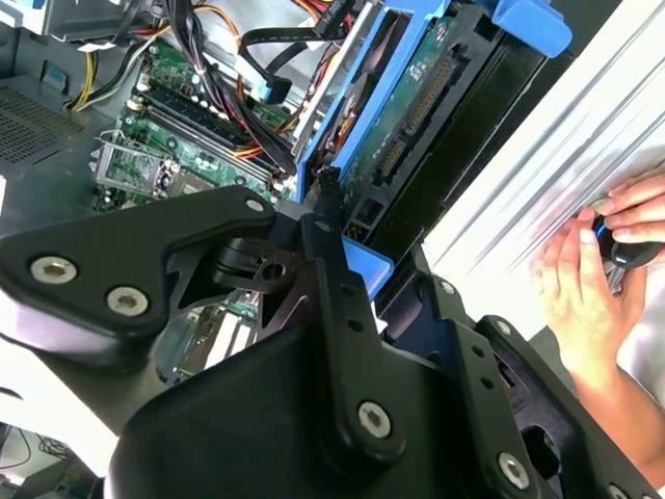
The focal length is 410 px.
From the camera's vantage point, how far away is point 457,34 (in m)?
0.11

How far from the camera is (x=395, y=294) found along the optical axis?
13.6 centimetres

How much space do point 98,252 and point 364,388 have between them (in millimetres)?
51

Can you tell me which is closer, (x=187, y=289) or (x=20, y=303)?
(x=20, y=303)

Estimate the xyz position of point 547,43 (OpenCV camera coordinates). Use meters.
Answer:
(0.053, -0.050, 0.100)

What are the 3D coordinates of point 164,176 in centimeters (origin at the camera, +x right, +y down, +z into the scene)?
(-16.9, -7.3, 41.9)

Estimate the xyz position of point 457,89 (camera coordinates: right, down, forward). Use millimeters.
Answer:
(35, -43, 112)

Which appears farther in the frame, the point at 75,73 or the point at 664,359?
the point at 664,359

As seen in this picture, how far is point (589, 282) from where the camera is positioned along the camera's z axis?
0.41m

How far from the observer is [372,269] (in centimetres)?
12.6

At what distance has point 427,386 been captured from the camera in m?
0.09

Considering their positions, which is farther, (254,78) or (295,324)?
(254,78)

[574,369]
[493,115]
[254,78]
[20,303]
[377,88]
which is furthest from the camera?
[574,369]

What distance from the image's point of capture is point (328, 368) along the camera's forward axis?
0.07 meters

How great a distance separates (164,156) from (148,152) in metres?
0.02

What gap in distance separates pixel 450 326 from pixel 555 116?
368mm

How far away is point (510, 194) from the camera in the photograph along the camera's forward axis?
43.0 centimetres

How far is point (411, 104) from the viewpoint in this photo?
4.59 inches

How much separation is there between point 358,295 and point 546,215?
1.368ft

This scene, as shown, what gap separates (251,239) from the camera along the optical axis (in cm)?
10.2

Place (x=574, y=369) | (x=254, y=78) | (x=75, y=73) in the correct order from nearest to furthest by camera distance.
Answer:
(x=254, y=78) < (x=75, y=73) < (x=574, y=369)

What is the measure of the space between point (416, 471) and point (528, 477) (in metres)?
0.02
